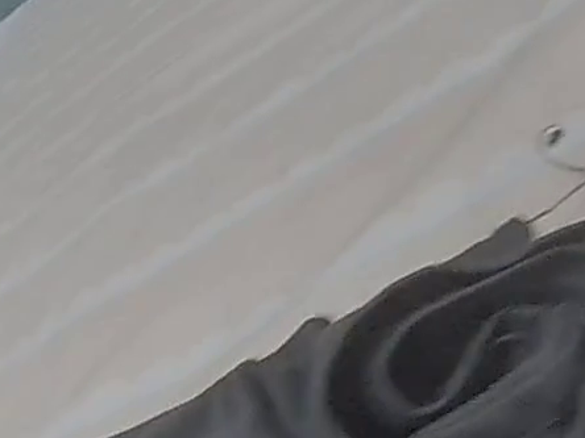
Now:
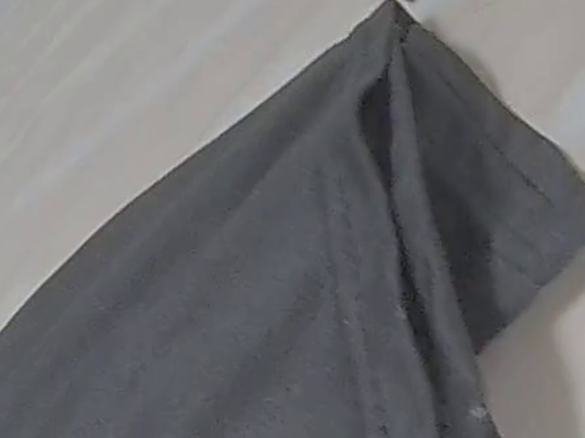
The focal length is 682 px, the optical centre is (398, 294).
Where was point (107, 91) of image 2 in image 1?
[193, 203]
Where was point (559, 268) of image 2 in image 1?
out of view
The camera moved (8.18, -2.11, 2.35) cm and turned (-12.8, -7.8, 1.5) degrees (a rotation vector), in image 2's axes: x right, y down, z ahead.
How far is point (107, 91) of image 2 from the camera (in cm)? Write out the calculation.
Match in image 1: (193, 203)
Lens distortion: too large to triangulate
Depth ~ 31.5 cm
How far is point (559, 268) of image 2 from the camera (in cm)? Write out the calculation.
Match in image 1: out of view, so can't triangulate
Depth ~ 12.7 cm
